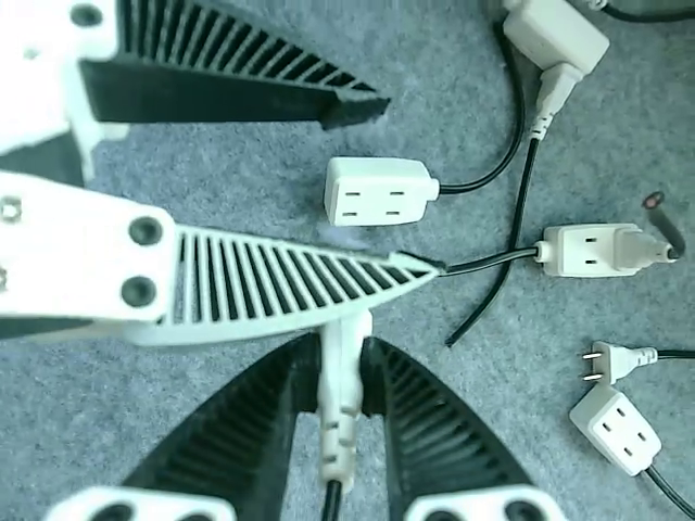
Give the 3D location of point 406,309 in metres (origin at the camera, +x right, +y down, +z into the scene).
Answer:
(0.026, 0.026, 0.265)

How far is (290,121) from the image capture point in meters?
0.12

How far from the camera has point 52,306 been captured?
6.7 centimetres

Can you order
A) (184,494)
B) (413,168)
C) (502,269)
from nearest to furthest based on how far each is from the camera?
(184,494) < (413,168) < (502,269)

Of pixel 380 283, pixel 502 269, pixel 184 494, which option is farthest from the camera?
pixel 502 269

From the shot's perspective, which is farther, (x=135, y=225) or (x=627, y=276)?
(x=627, y=276)

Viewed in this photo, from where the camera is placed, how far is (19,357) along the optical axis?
0.738 ft

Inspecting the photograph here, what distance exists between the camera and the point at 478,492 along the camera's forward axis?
0.08 m

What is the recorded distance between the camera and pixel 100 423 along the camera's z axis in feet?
0.77

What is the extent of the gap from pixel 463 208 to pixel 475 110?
5.4cm

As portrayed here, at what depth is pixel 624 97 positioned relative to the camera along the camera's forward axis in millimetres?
289

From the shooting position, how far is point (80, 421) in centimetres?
23.3

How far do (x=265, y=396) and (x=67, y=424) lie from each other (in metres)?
0.18

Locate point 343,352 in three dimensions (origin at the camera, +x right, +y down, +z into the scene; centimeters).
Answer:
(-0.4, 2.2, 11.7)

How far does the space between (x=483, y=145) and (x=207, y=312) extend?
0.22m

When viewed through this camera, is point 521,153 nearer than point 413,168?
No

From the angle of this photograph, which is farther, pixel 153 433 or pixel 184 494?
pixel 153 433

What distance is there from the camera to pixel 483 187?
0.27 meters

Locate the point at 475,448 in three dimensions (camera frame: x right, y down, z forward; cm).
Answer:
(2.1, 3.3, 8.7)

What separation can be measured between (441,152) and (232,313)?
200mm

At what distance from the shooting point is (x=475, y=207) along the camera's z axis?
270mm

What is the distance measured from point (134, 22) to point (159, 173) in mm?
147

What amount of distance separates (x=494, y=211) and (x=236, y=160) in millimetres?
141
